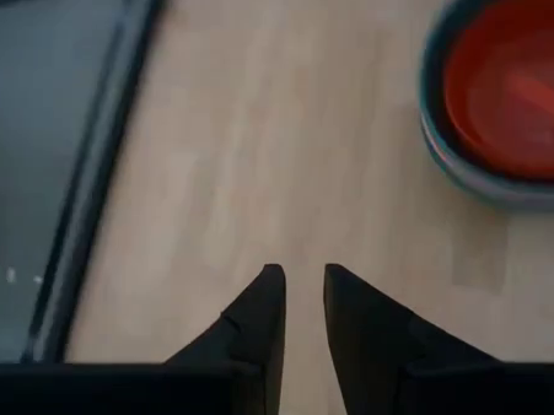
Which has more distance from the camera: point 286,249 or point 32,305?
Point 32,305
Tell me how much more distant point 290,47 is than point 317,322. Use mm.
106 mm
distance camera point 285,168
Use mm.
454 mm
